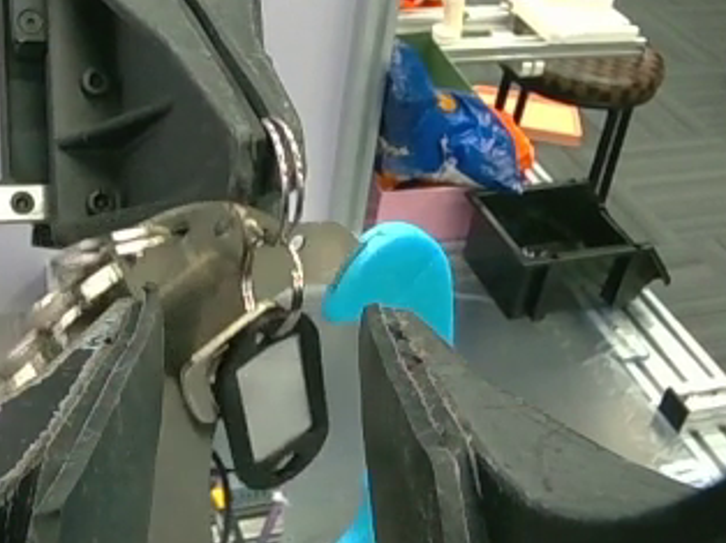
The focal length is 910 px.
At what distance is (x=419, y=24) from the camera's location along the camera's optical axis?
53.54 inches

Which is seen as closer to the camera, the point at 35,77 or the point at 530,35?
the point at 35,77

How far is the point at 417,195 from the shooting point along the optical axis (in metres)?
0.917

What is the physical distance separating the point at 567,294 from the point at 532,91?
0.927 metres

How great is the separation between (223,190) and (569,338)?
750mm

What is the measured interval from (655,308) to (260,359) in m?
0.821

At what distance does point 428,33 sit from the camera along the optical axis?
121.6 cm

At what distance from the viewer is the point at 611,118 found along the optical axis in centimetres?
177.3

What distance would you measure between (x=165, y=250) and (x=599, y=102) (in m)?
1.645

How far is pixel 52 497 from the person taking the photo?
7.4 centimetres

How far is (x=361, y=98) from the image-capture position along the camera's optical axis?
2.693ft

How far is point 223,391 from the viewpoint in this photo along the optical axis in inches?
6.91

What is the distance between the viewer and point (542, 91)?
67.59 inches

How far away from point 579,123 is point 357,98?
90.81 inches

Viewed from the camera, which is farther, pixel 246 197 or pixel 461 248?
pixel 461 248

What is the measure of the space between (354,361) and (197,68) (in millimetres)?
649

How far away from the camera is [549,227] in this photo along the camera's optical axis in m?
0.965

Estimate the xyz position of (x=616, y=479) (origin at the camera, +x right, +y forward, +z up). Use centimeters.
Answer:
(2.0, 7.7, -1.7)

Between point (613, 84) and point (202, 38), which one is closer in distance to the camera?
point (202, 38)

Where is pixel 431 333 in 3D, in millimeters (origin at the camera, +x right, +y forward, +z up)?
(9, 125, -8)

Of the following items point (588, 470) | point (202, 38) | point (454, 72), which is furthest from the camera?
point (454, 72)

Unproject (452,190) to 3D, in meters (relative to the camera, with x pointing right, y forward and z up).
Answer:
(0.088, 0.921, 0.082)

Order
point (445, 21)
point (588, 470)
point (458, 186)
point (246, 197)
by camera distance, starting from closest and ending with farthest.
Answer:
1. point (588, 470)
2. point (246, 197)
3. point (458, 186)
4. point (445, 21)
